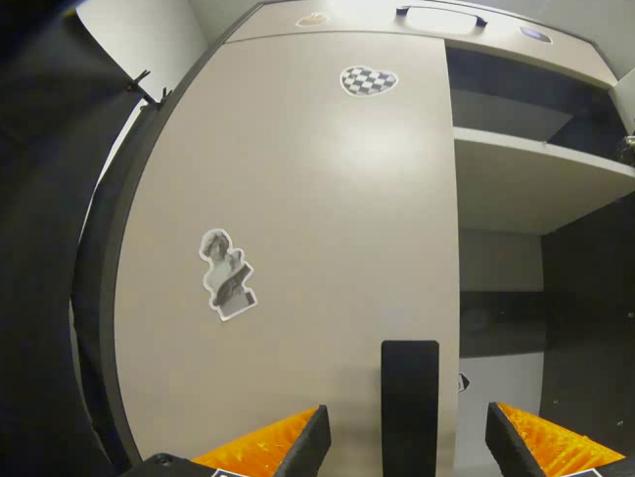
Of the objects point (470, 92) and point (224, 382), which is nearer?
point (224, 382)

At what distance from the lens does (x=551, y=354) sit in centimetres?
34.6

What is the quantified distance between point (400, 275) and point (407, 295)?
1.4 cm

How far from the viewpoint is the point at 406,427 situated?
4.61 inches

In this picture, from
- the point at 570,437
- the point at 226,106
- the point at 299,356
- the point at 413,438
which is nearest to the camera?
the point at 570,437

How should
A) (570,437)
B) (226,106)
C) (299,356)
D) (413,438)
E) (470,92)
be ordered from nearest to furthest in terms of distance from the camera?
(570,437) < (413,438) < (299,356) < (226,106) < (470,92)

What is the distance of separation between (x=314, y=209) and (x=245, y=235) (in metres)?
0.047

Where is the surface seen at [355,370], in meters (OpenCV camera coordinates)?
(0.018, 0.085, 0.163)

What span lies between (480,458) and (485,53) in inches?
24.90

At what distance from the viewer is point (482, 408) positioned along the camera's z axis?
0.362m

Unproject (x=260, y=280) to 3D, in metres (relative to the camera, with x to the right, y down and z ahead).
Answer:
(-0.035, 0.027, 0.185)

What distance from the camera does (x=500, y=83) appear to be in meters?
0.277

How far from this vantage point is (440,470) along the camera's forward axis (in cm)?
12.6

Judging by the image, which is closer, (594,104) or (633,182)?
(633,182)

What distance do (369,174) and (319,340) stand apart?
0.391 feet

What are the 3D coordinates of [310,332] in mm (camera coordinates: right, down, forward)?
(-6, 60, 173)

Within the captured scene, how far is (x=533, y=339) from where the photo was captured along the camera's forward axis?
37.9 cm

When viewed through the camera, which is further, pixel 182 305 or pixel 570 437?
pixel 182 305

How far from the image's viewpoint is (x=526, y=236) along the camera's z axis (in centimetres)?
42.1

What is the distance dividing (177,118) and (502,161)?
28.4 centimetres

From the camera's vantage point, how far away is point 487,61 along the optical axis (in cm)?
25.2

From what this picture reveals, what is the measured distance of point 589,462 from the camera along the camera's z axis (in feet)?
0.143

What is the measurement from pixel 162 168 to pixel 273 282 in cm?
13.9
